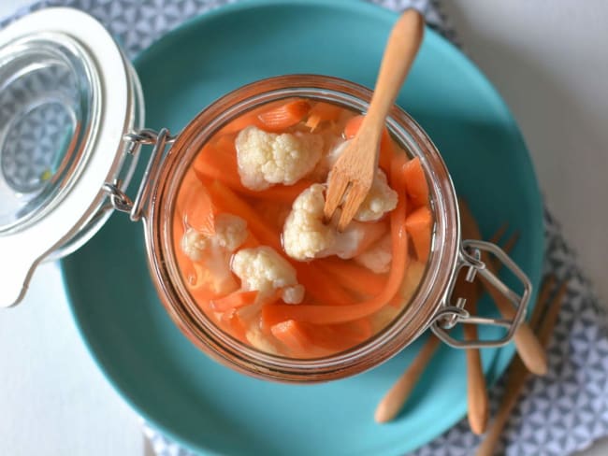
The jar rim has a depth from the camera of thirty-four centimetres.
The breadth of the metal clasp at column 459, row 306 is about four centimetres.
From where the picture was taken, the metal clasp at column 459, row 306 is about thirty-four centimetres away.
